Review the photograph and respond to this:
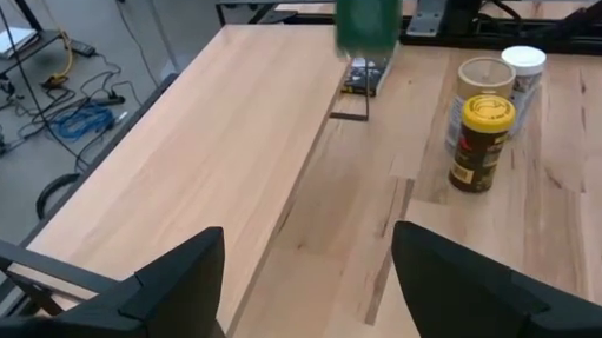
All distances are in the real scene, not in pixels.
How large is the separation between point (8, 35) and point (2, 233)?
148.7 centimetres

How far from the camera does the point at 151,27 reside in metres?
2.669

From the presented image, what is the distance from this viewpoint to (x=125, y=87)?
213.1 cm

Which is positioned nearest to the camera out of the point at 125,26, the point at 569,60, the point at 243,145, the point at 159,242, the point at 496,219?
the point at 159,242

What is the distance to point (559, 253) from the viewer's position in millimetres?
397

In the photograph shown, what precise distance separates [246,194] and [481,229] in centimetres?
27.2

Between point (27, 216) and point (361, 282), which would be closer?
point (361, 282)

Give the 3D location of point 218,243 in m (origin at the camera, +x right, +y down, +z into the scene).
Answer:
(-0.022, 0.020, 0.100)

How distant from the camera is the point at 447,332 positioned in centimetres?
8.0

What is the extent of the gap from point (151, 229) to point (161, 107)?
0.553 ft

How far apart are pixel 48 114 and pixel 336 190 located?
2.148 meters

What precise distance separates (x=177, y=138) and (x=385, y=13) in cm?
22.1

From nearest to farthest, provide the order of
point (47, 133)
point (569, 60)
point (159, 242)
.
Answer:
point (159, 242), point (569, 60), point (47, 133)

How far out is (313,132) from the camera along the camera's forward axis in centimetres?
34.9

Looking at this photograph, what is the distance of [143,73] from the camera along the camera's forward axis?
2215mm

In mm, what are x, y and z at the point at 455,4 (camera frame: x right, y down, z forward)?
(252, -271, 651)

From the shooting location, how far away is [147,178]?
0.333m

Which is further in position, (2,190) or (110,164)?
(2,190)

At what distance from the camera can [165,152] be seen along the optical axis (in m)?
0.355

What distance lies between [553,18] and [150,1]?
1.820 metres

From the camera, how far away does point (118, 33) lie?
268.5 cm

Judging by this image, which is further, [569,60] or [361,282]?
[569,60]

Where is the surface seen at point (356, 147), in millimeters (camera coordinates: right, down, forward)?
(76, -29, 540)
